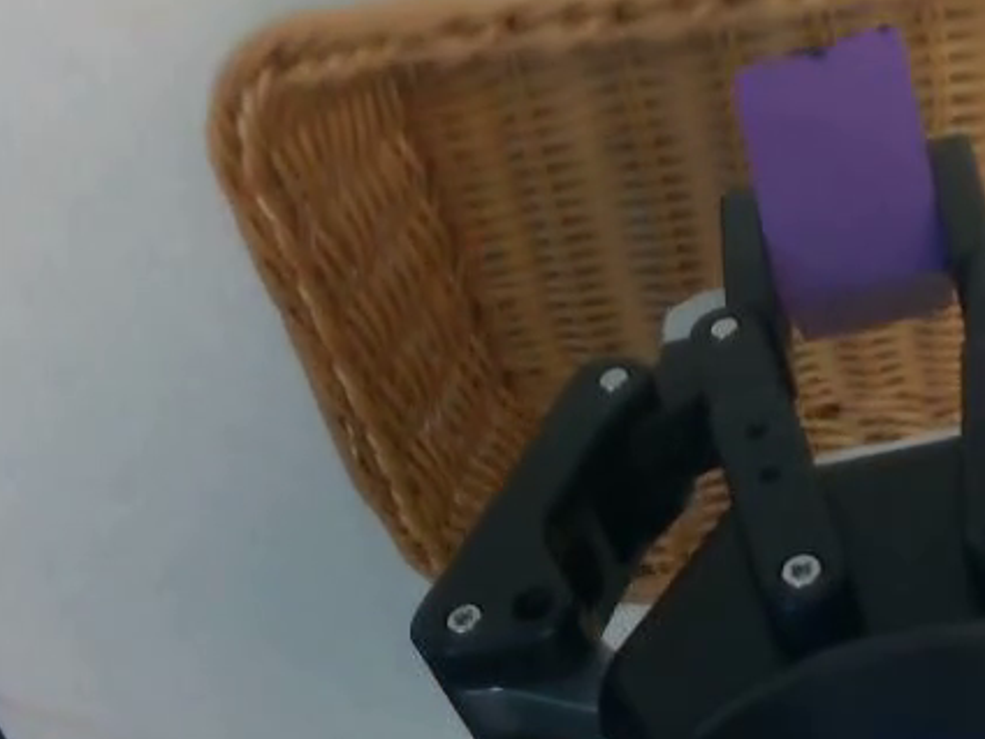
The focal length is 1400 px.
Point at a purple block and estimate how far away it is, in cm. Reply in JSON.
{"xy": [826, 126], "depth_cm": 20.4}
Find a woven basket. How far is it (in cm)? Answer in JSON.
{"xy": [446, 165], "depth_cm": 38.3}
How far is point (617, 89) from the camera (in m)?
0.37
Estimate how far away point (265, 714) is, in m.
0.56
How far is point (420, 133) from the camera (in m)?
0.38
